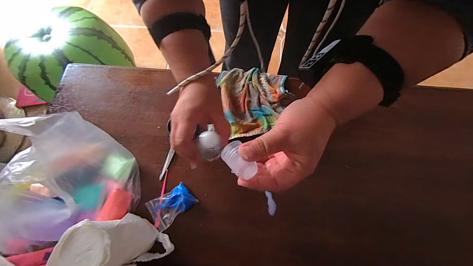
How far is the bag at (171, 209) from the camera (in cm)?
36.0
